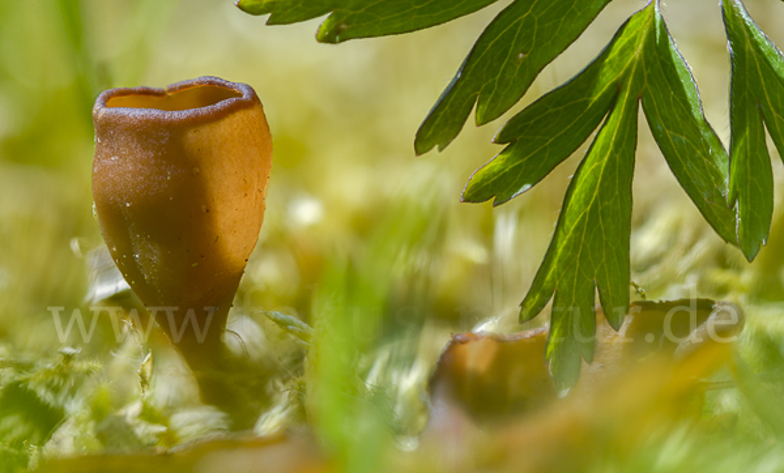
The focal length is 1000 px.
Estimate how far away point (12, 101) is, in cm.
13.6
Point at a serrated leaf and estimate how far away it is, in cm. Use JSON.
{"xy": [687, 135], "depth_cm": 10.1}
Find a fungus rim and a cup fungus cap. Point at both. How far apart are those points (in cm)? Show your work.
Fungus rim: pixel (177, 114), depth ≈ 9.0 cm
Cup fungus cap: pixel (182, 197), depth ≈ 9.1 cm
Gap in the image plane ≈ 0.7 cm
Depth gap = 9.1 − 9.0 = 0.1 cm
Straight-line distance = √(gap in the image plane² + depth gap²) = √(0.7² + 0.1²) = 0.7 cm
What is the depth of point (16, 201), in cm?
13.0
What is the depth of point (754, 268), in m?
0.121
